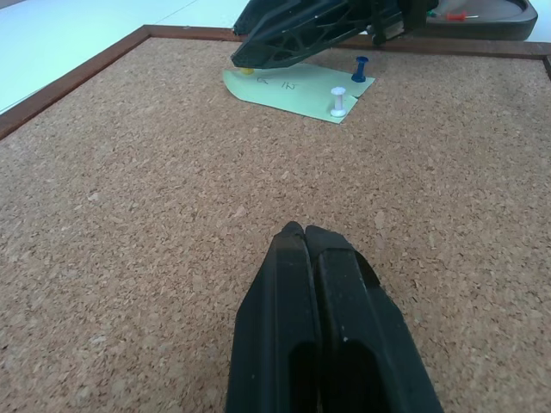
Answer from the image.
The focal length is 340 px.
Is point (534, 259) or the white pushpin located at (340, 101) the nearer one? Point (534, 259).
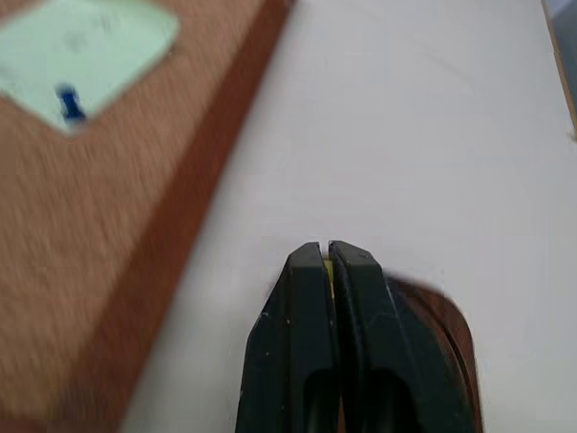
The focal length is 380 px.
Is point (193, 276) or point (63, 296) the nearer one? Point (63, 296).
